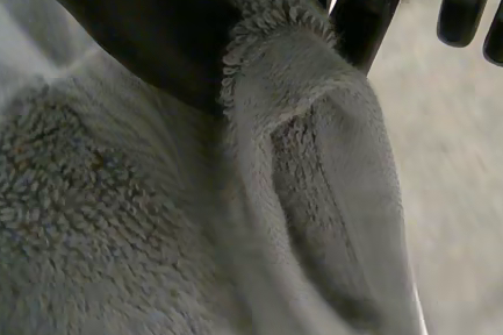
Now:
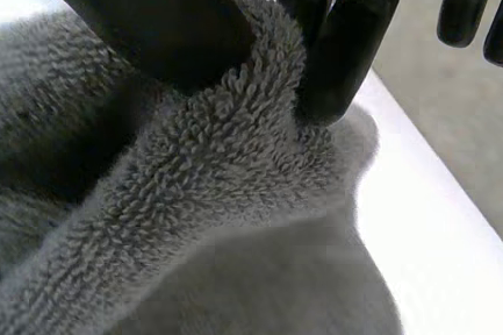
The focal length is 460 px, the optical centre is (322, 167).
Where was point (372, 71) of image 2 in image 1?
hidden
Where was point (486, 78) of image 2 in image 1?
[479, 167]
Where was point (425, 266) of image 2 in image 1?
out of view
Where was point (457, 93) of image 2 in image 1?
[444, 171]
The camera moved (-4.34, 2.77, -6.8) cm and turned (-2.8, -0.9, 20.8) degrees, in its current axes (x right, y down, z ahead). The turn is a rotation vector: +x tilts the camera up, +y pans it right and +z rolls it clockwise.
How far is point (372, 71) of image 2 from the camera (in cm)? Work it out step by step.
Same point in image 1: hidden, so can't triangulate
Estimated depth ≈ 87.3 cm
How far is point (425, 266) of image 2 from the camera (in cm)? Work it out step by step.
Same point in image 1: out of view, so can't triangulate
Estimated depth ≈ 42.9 cm
